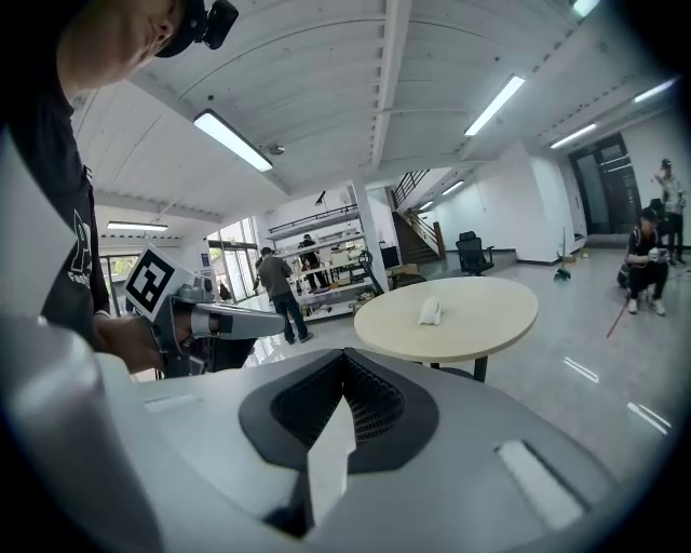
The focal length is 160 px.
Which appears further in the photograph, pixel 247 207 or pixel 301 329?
pixel 247 207

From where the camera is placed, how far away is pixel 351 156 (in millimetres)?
2627

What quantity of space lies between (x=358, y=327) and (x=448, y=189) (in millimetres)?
5986

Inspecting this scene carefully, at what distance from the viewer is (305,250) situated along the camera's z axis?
113.50 inches

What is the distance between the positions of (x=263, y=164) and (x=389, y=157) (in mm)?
2436

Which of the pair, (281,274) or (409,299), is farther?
(281,274)

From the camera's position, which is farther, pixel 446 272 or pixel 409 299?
pixel 446 272

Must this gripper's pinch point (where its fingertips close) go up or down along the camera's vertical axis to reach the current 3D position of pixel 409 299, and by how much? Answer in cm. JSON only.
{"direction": "down", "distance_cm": 11.8}

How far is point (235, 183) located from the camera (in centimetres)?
238.2

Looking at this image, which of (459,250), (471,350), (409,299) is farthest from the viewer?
(459,250)

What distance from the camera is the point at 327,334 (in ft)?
8.067

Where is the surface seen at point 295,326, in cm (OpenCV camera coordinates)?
(-96.6, 102.0, 297.2)

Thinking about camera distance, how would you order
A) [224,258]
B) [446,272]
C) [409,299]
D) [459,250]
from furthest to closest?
[224,258] → [446,272] → [459,250] → [409,299]

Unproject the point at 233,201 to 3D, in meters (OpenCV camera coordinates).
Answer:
(-2.429, -1.567, 2.970)

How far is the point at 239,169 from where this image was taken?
6.749 ft

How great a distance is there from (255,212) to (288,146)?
1.926 meters

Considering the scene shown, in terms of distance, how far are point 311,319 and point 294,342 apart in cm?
64.7

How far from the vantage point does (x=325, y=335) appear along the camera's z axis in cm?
245.8

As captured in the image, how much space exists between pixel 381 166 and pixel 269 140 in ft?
7.504

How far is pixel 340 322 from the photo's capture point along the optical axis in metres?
2.834

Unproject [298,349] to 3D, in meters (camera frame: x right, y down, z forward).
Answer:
(-0.676, 1.088, 2.168)

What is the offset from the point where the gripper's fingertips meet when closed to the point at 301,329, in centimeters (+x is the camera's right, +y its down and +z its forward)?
(-66.9, 81.6, 228.6)

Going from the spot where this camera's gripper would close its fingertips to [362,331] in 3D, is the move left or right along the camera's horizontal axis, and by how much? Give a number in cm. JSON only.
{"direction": "right", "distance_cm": 8.5}

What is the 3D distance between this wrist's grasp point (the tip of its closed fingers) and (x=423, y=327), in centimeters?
62.8

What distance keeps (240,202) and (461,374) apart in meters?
4.572

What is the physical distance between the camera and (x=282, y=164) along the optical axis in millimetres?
2384

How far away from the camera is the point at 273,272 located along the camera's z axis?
7.490ft
